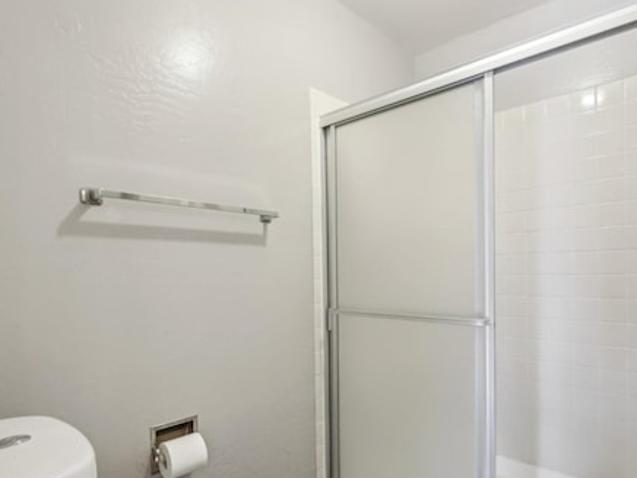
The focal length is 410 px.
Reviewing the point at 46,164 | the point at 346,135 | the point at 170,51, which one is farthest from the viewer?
the point at 346,135

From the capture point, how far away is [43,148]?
4.02ft

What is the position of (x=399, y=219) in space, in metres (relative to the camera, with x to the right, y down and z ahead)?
(0.33, -0.07, 1.61)

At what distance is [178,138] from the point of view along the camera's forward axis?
4.87 ft

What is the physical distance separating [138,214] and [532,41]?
4.41 ft

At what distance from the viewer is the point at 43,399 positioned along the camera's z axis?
1175mm

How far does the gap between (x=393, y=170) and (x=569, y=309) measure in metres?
1.16

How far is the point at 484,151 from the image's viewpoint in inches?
52.8

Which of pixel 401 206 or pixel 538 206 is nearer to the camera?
pixel 401 206

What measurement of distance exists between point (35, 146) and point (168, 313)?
589 millimetres

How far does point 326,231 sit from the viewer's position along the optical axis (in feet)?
6.23

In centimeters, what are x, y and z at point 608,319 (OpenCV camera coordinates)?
(137, 38, 177)

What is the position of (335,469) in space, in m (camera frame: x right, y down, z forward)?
(0.08, 1.06, 1.81)

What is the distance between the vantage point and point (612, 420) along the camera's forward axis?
173 cm

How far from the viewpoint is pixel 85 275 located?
1268 mm

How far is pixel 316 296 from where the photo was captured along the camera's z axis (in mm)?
1870

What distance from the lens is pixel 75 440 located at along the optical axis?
2.82 ft

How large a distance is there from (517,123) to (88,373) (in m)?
2.19

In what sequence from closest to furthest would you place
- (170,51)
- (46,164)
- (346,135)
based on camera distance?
(46,164) < (170,51) < (346,135)

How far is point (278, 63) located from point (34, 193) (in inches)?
40.9

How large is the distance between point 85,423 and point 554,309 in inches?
79.2

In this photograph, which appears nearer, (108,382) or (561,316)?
(108,382)

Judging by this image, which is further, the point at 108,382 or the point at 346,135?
the point at 346,135
